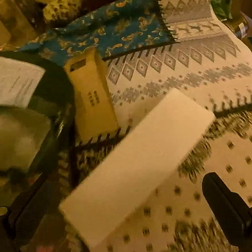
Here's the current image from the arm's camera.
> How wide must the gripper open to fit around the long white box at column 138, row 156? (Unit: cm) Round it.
Probably around 5cm.
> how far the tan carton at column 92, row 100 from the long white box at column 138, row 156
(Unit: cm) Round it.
Around 7cm, point to point.
